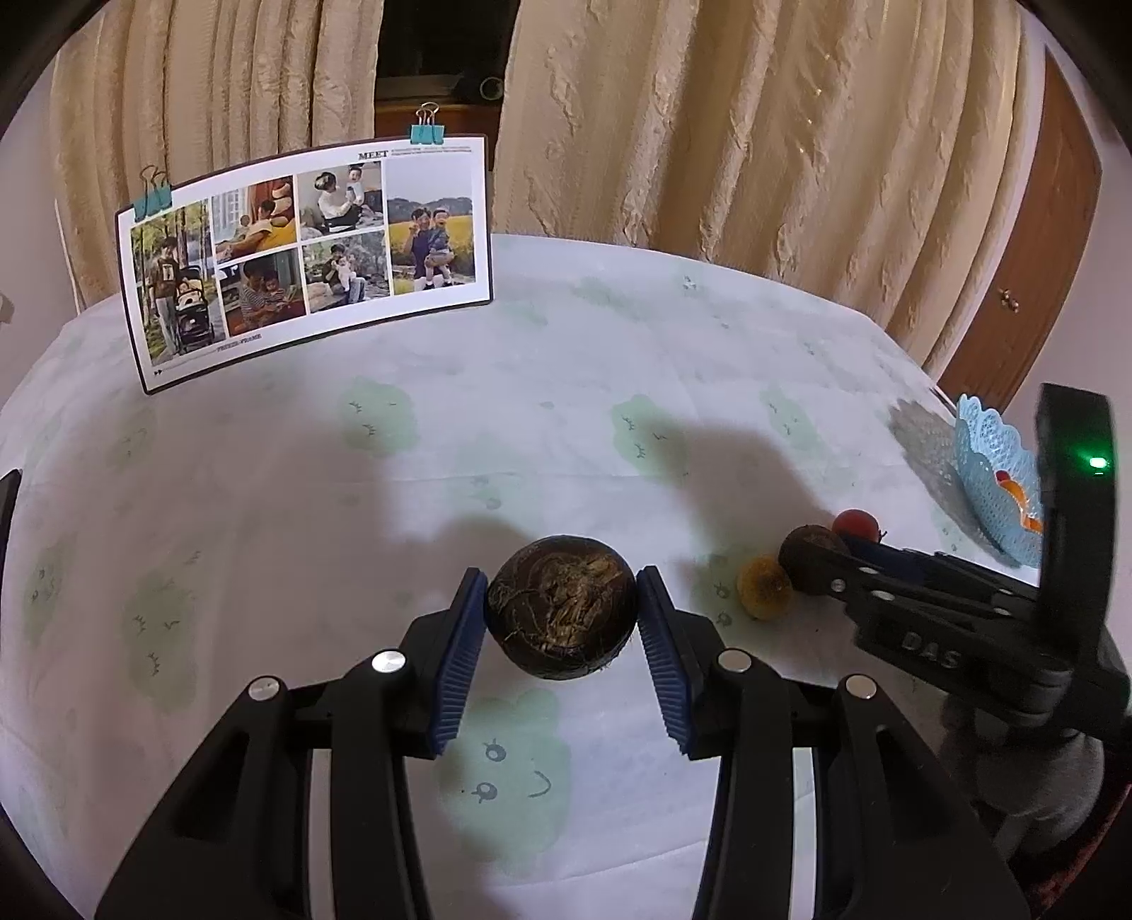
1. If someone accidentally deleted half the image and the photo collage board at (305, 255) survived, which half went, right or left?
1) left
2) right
2
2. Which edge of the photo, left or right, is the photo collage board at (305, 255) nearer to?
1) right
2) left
2
